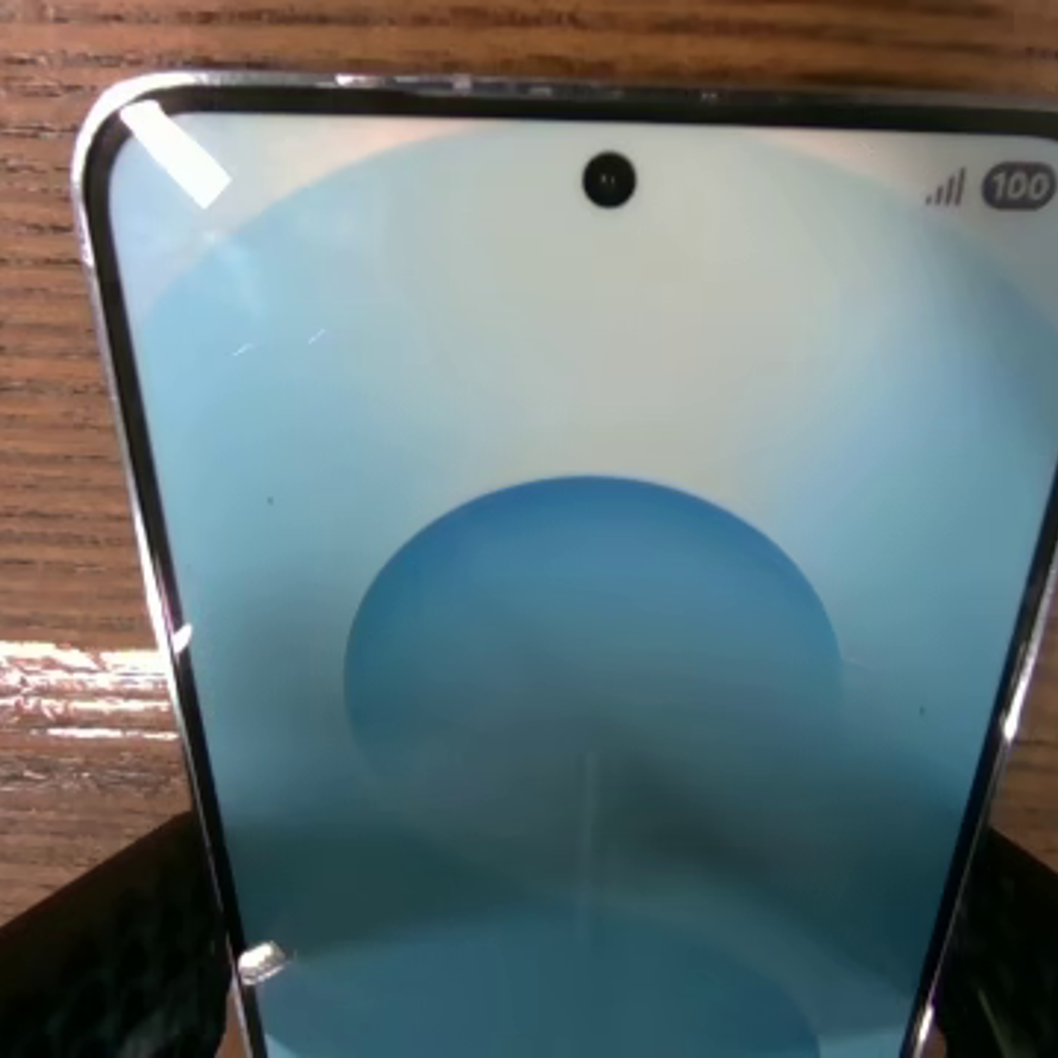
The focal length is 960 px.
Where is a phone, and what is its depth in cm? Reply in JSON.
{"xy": [606, 368], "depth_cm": 6.8}
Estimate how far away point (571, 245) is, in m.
0.064
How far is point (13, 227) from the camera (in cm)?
7.2
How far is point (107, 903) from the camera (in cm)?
7.4
